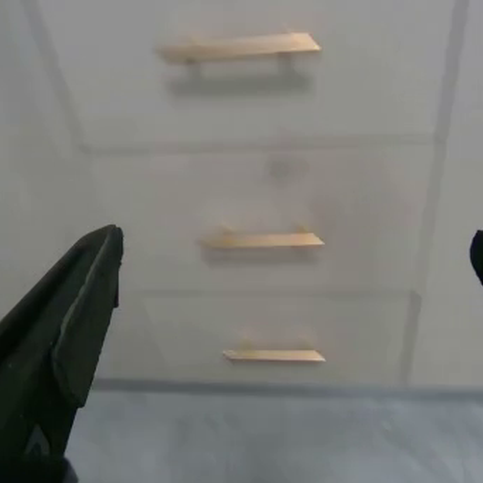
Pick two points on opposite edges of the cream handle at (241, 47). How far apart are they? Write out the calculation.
Actual size: about 14.7 cm
Edges: (160, 55), (313, 41)
Size in the image = sqrt((313 - 160)^2 + (55 - 41)^2) = 154 px
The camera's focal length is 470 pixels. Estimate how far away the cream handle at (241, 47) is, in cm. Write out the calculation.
Distance from the camera = focal length * actual size / size in the image = 470 * 14.7 / 154 = 44.9 cm
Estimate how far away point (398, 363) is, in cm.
71.7
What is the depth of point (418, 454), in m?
0.723
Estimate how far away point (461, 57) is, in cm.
42.2
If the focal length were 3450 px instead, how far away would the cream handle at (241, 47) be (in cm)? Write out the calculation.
Distance from the camera = focal length * actual size / size in the image = 3450 * 14.7 / 154 = 329.3 cm
